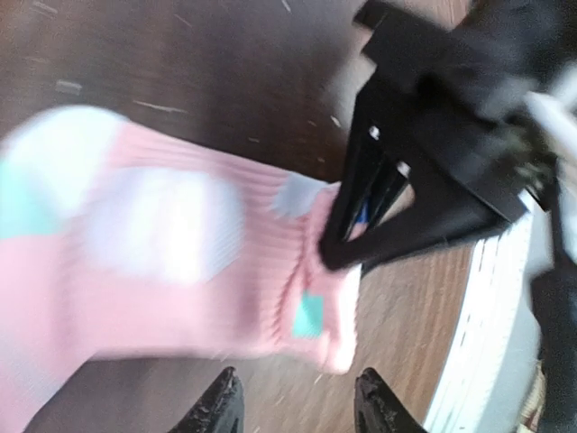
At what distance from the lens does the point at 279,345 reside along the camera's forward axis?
0.142 m

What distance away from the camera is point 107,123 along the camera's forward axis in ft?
0.336

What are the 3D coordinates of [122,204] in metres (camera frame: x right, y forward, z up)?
(-0.069, 0.107, 0.008)

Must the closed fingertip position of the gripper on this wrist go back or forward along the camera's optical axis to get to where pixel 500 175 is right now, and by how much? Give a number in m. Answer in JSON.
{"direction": "back", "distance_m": 0.021}

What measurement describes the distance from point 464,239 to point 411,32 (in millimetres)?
69

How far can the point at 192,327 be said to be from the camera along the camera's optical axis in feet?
0.409

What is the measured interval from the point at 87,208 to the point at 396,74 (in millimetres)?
116

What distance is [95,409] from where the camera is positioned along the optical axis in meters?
0.108

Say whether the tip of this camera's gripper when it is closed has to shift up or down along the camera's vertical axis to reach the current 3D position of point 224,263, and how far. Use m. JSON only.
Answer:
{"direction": "up", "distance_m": 0.036}

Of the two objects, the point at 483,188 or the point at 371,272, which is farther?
the point at 371,272

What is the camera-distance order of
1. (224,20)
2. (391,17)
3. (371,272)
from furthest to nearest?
(371,272) → (224,20) → (391,17)

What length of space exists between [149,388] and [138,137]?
0.116 metres

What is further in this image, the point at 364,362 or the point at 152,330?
the point at 364,362

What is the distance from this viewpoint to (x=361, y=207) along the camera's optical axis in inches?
5.13

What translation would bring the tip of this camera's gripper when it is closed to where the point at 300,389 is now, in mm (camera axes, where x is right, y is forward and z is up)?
(1, 66, -42)

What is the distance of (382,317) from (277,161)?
117 millimetres

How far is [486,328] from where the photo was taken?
250 mm

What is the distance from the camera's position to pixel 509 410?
1.080 feet

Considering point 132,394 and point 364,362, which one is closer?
point 132,394

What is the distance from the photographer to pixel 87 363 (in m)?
0.108

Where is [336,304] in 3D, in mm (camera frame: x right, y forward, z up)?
(18, 132, -35)

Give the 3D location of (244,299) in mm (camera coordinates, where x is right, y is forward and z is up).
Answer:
(-23, 135, -33)

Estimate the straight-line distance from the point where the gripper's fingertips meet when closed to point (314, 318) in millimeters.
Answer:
44

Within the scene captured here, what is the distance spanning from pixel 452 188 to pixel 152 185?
0.354 feet

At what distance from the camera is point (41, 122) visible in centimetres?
9.0

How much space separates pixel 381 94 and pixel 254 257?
87mm

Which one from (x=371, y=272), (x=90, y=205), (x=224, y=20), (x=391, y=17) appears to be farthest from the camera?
(x=371, y=272)
